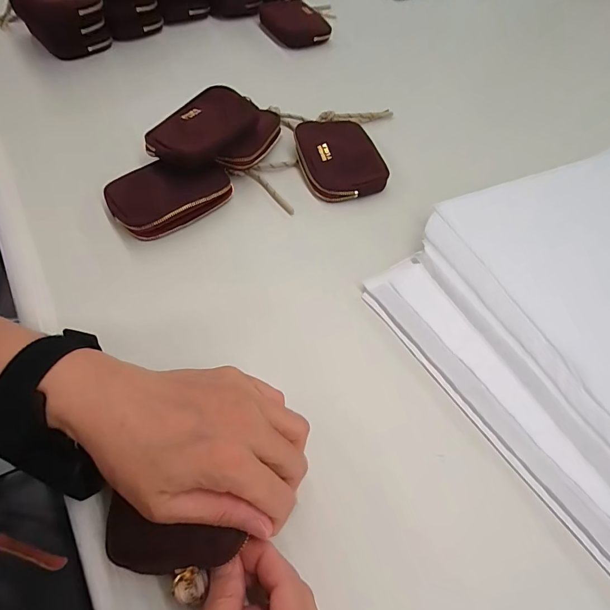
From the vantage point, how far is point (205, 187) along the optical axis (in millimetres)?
390

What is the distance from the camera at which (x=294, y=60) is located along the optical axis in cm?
63.0

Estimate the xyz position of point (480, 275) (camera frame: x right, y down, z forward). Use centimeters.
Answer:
(16.1, -2.7, 36.2)

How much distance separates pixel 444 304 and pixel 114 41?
1.989 feet

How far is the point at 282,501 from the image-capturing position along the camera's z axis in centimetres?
22.3

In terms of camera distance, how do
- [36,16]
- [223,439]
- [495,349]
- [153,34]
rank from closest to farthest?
[223,439] → [495,349] → [36,16] → [153,34]

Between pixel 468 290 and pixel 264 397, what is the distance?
0.695ft

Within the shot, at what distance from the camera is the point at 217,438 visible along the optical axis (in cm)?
21.4

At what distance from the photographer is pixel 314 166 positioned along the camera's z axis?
0.43 m

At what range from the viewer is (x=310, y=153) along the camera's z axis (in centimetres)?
43.8

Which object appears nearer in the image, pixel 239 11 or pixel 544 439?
pixel 544 439

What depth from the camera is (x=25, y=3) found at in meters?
0.50

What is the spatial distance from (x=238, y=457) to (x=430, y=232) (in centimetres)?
27.7

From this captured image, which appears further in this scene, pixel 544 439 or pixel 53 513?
pixel 53 513

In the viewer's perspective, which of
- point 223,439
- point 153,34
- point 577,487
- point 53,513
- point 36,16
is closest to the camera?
point 223,439

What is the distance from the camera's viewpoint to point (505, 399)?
0.30 meters

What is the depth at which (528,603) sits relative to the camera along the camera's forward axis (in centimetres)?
29.8

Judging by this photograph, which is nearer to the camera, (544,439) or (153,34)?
(544,439)

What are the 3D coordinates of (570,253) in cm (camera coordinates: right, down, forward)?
(27.8, -5.4, 41.2)

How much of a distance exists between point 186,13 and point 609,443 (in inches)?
30.06

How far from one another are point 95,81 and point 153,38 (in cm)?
12.1

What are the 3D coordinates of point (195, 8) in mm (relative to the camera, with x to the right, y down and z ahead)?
(-173, -467, 621)

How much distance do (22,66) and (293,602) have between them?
0.73 m
